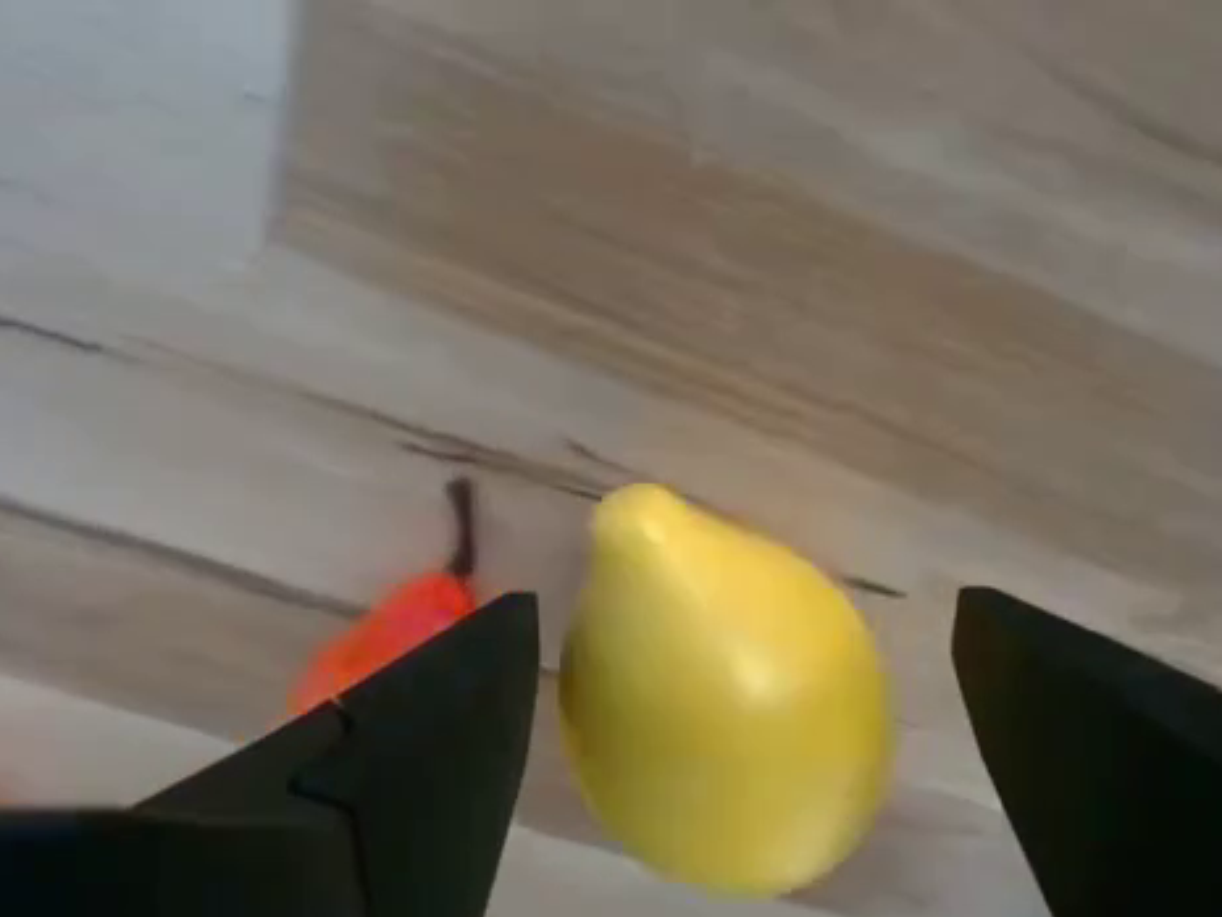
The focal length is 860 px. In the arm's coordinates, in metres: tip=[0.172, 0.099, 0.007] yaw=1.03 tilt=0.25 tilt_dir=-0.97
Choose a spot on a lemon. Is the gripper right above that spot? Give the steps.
Lemon: at (726, 694)
Where the gripper would land: (764, 616)
Offset right in the picture ≈ -0.004 m
Offset up in the picture ≈ -0.005 m
Picture right, in the arm's axes = (cos(yaw), sin(yaw)) = (cos(1.03), sin(1.03)) = (0.515, 0.857)
Picture up, in the arm's axes = (-sin(yaw), cos(yaw)) = (-0.857, 0.515)
Move = offset right * picture right + offset up * picture up = -0.004 * (0.515, 0.857) + (-0.005) * (-0.857, 0.515) = (0.002, -0.006) m
Goal = tip + move = (0.172, 0.099) + (0.002, -0.006) = (0.174, 0.093) m
Length of the move = sqrt(0.002^2 + (-0.006)^2) = 0.006 m
Lined up (within 0.02 m)? 0.006 < 0.02, so yes
